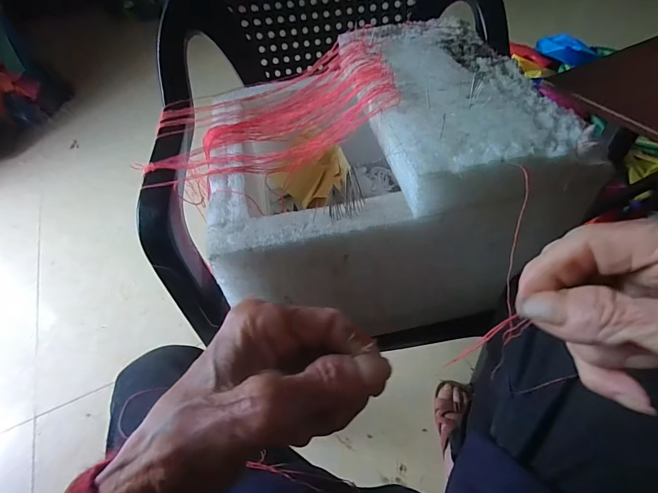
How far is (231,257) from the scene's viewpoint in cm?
30.5

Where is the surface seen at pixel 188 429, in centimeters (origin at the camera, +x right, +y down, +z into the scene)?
(-5.3, 6.9, 14.0)

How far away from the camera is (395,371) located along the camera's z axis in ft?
2.383

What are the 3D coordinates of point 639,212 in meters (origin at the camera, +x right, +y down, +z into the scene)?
(0.733, -0.079, 0.887)

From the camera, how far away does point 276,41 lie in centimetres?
52.5

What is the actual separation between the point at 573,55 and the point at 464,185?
1109 mm

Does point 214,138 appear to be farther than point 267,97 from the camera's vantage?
No

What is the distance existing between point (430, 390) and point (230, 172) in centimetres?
55.9

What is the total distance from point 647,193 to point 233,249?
101.6 centimetres

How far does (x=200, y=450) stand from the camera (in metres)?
0.140

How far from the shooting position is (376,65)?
1.264 feet

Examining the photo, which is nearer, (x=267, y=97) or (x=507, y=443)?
(x=507, y=443)

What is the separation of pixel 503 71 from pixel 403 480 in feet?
2.015

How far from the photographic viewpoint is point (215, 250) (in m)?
0.305

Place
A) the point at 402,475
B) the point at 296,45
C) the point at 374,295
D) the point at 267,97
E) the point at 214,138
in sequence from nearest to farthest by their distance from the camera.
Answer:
1. the point at 374,295
2. the point at 214,138
3. the point at 267,97
4. the point at 296,45
5. the point at 402,475

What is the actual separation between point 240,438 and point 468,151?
0.248m

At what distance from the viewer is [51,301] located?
35.99 inches

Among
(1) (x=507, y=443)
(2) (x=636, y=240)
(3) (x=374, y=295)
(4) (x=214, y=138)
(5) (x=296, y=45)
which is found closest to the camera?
(2) (x=636, y=240)

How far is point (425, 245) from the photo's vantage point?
0.338m

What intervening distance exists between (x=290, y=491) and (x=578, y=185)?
33.1 centimetres

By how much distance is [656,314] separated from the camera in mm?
123

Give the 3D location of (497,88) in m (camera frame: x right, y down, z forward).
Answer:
(0.156, -0.147, 0.349)

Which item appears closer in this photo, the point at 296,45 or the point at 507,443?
the point at 507,443
